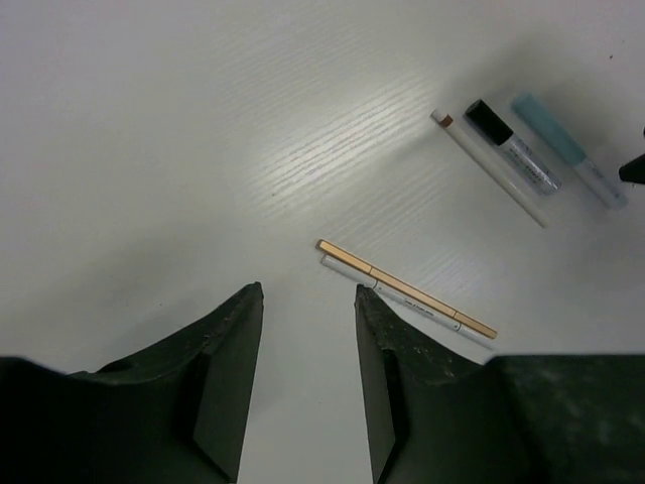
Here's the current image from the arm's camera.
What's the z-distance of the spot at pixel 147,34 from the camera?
235mm

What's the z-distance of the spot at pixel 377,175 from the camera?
272mm

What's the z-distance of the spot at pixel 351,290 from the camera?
273mm

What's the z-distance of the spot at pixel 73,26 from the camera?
226mm

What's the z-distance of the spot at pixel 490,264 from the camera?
296mm

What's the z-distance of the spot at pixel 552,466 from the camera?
29mm

